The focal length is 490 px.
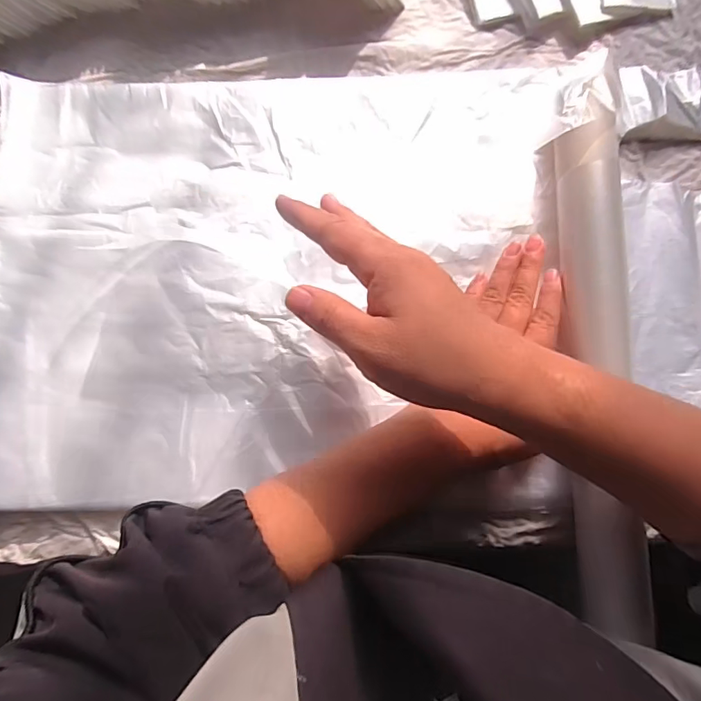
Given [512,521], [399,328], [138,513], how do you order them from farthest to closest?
[512,521] → [138,513] → [399,328]

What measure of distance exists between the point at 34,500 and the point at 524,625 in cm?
31.1

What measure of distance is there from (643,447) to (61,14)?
1.621 ft

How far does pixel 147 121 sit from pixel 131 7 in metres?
0.104

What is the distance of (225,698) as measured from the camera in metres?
0.178

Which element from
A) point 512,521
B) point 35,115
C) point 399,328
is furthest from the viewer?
point 35,115

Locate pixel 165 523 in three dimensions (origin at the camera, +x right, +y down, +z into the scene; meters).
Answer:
(-0.093, 0.088, 0.247)

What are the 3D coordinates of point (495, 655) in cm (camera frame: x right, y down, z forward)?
(4.6, 9.6, 15.0)

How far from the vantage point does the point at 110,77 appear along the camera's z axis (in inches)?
15.13

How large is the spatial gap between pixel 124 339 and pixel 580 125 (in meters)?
0.340

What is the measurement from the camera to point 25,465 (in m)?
0.325

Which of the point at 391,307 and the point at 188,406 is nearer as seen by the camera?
the point at 391,307

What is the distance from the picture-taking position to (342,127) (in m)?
0.362

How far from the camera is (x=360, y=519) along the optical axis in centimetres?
26.8

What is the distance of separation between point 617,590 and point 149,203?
0.399m

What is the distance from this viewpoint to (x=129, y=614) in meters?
0.206

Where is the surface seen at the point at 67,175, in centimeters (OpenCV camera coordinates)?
(-20.6, -12.7, 36.0)

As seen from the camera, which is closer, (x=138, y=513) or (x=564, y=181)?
(x=138, y=513)

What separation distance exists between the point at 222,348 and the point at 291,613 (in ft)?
0.599

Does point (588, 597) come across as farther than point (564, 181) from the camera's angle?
No

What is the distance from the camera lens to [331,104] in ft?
1.204

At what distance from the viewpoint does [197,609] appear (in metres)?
0.213

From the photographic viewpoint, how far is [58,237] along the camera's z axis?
0.348 meters
